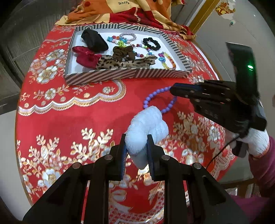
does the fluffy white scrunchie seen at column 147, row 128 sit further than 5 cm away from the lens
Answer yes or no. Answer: Yes.
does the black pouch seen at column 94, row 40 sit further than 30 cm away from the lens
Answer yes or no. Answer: No.
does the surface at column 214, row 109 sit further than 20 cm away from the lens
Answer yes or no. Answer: No.
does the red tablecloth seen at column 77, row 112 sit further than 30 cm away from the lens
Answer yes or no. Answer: No.
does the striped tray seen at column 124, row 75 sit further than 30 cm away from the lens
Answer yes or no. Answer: No.
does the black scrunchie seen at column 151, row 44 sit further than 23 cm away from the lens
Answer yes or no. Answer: Yes.
